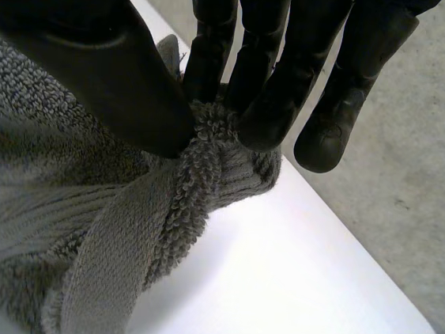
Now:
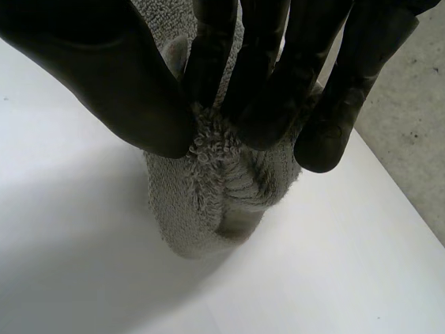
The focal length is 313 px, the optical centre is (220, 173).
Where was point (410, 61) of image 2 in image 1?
hidden
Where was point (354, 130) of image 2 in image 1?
hidden
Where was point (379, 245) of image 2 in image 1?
[287, 249]
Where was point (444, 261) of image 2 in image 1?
[348, 243]
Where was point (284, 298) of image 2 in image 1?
out of view
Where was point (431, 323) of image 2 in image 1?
[338, 311]
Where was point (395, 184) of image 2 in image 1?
[302, 178]
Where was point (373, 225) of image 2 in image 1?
[281, 229]
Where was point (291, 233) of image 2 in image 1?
[196, 264]
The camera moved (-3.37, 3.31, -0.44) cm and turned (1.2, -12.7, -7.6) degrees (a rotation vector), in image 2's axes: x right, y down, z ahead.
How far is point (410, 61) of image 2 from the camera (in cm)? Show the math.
Match in image 1: hidden, so can't triangulate
Estimated depth ≈ 56.5 cm
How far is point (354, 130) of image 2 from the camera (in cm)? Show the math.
Match in image 1: hidden, so can't triangulate
Estimated depth ≈ 62.2 cm
